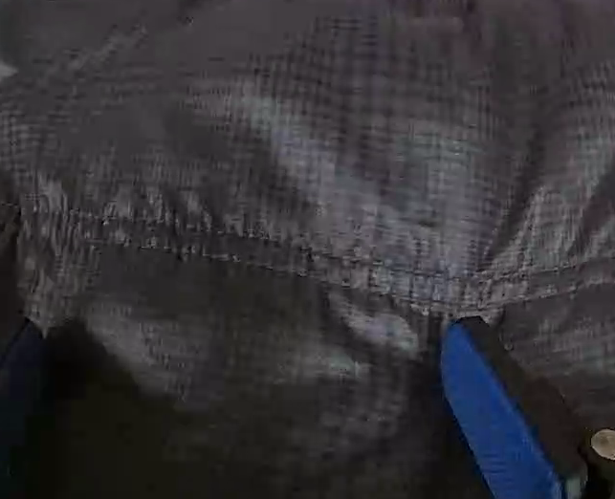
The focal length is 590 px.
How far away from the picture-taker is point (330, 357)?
12.0 centimetres

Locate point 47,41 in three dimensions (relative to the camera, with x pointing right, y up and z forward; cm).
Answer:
(-8.3, 6.5, 16.6)

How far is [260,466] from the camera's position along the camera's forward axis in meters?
0.11

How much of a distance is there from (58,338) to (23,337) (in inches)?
0.71

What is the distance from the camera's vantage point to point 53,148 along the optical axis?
0.14m

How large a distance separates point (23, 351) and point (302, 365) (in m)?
0.06

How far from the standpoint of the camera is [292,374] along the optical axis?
11.8 centimetres

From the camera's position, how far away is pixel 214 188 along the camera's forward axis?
0.13m

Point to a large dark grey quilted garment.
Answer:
(335,135)

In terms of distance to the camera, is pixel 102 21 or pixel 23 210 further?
pixel 102 21

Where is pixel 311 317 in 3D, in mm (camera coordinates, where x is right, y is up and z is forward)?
(1, -14, 124)

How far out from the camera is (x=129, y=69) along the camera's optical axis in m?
0.15

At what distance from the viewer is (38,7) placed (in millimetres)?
179

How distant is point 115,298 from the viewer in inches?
4.83

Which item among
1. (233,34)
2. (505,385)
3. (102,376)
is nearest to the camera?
(505,385)

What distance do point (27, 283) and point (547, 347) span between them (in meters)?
0.12

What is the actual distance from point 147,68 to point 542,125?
10.8cm

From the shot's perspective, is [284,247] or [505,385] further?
[284,247]
